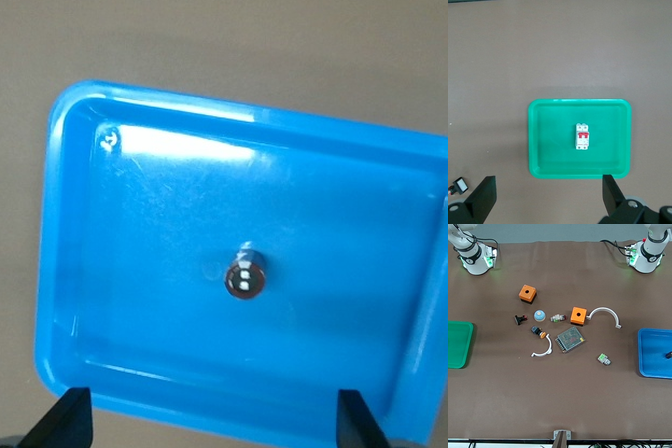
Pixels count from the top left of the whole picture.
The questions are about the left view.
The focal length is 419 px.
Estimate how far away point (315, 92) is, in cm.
31.4
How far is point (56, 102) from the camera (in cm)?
30.7
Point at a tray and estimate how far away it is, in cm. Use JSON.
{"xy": [163, 229], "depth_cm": 34.6}
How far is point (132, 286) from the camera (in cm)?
35.9
